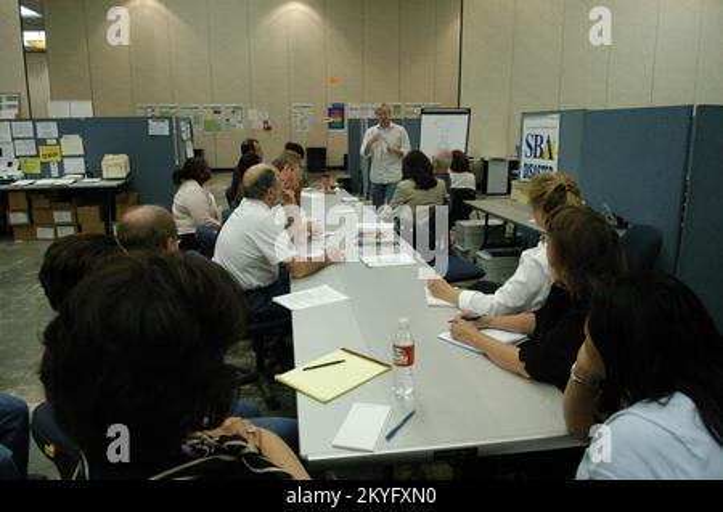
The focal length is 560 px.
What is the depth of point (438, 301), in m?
2.345
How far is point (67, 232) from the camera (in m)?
6.957
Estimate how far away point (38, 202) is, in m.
6.801
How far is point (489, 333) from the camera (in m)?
1.998
